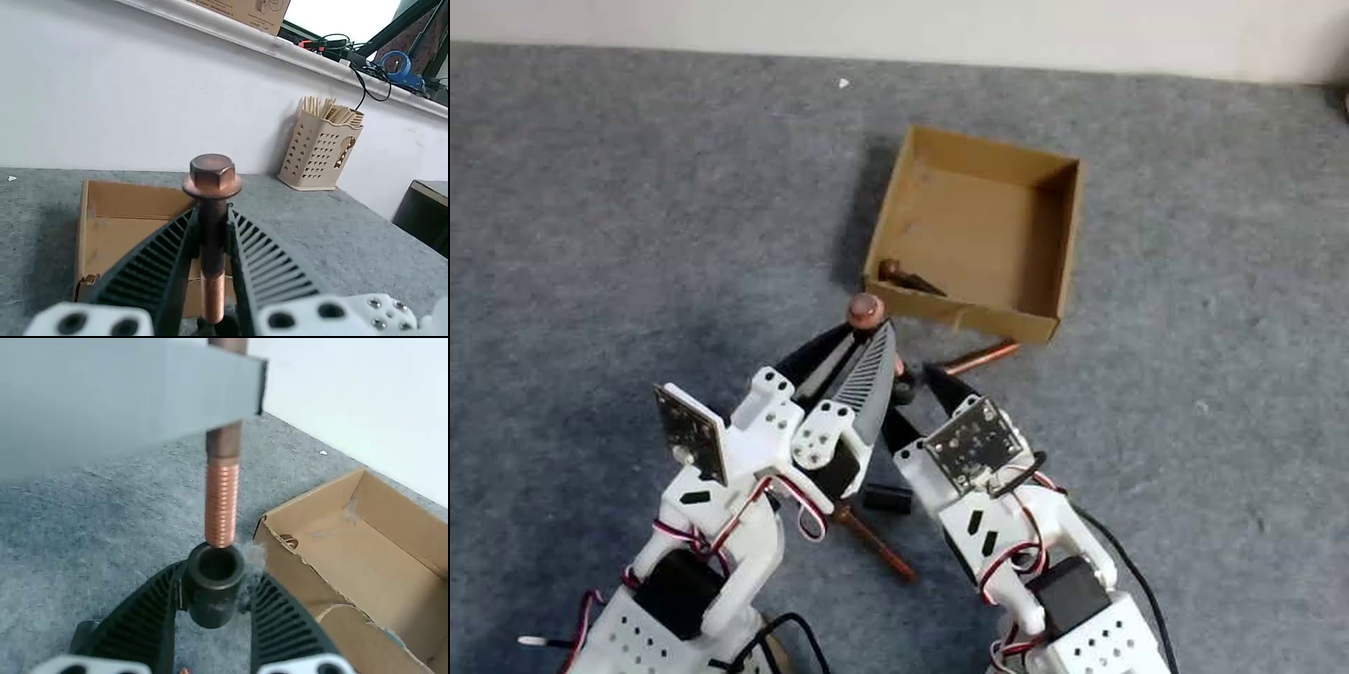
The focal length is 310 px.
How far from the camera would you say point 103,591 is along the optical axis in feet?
0.714

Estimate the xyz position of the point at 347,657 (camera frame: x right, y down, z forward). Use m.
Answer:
(0.080, 0.104, 0.219)

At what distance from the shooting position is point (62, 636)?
0.190m

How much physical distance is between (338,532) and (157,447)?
22.0 cm

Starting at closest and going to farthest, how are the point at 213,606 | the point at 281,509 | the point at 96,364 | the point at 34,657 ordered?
the point at 96,364 → the point at 213,606 → the point at 34,657 → the point at 281,509

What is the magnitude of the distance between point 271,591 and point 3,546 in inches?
8.39

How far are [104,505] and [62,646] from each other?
0.404 ft

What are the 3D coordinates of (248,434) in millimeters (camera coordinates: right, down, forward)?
(23, -99, 437)

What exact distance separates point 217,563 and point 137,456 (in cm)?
26.2

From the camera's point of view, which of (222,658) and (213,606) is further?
(222,658)

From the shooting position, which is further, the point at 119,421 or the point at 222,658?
the point at 222,658

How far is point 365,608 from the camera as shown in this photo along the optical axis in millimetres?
256

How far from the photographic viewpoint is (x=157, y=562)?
0.245 metres

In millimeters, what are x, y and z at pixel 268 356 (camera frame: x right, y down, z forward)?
(54, -221, 471)

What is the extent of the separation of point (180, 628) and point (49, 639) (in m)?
0.078

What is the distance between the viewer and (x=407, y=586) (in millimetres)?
286

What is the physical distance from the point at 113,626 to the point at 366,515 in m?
0.310

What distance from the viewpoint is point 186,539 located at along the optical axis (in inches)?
10.62

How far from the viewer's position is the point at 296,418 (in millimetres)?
487

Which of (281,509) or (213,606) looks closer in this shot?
(213,606)

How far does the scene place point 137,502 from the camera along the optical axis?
290 mm

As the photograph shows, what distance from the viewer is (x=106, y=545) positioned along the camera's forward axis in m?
0.246

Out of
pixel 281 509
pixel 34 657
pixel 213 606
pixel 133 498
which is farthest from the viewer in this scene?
pixel 133 498
